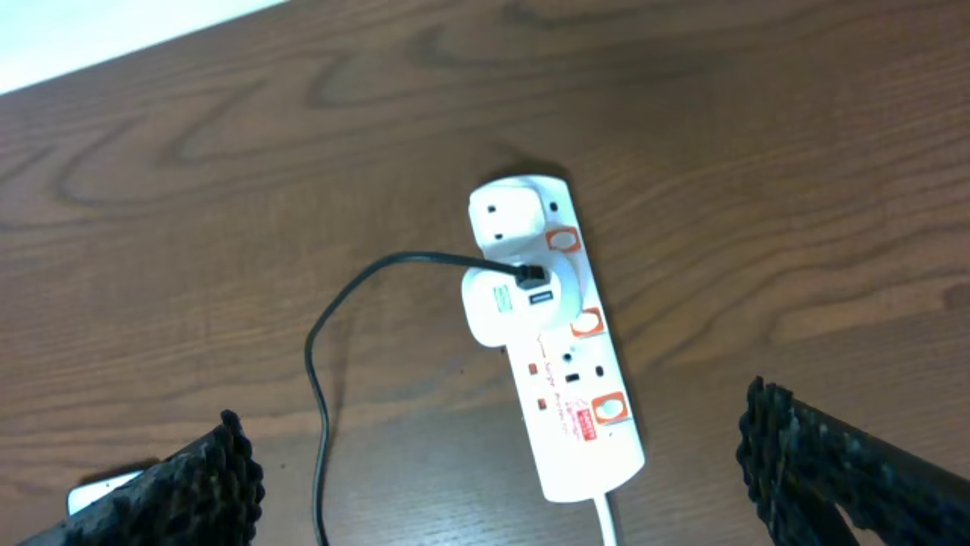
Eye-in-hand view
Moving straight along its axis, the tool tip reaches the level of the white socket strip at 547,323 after 17.5 cm.
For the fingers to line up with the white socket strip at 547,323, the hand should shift 3.8 cm to the right.
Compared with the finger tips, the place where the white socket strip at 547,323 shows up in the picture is higher.
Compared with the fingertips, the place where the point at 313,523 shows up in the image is lower.
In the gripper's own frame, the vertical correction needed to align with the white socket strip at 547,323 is 7.5 cm down.
